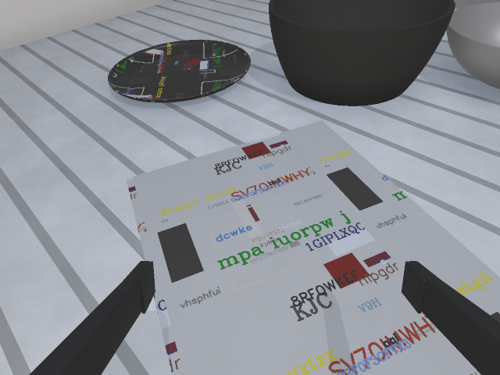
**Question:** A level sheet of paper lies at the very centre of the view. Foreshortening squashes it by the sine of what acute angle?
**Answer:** ~43 deg.

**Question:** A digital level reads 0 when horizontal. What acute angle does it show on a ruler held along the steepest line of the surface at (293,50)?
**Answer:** ~80 deg.

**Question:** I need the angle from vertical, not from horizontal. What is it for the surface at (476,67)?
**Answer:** ~35 deg.

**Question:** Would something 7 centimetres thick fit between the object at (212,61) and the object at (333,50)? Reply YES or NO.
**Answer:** NO.

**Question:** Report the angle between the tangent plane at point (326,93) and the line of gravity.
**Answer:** ~23 deg.

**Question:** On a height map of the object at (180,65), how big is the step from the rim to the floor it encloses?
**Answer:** ~1 centimetre.

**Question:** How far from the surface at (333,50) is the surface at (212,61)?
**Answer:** ~22 centimetres.

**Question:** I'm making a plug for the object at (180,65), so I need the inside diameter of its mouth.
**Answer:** ~19 centimetres.

